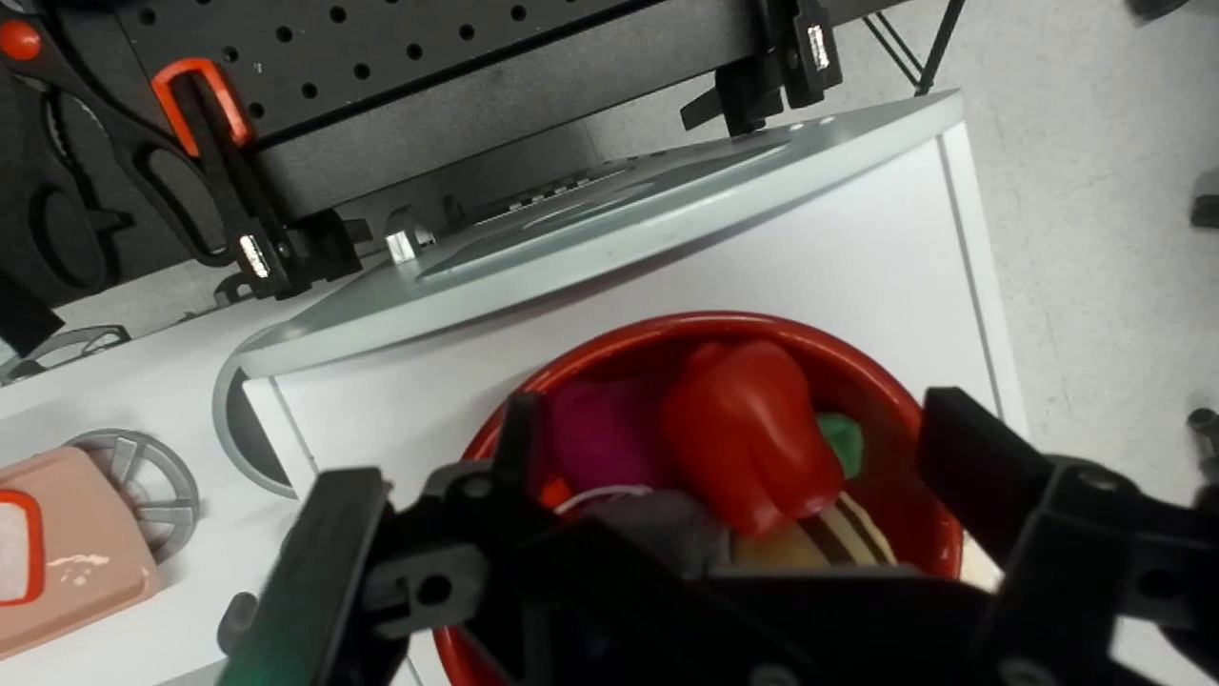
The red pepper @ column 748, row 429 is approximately 1.5 in in width.
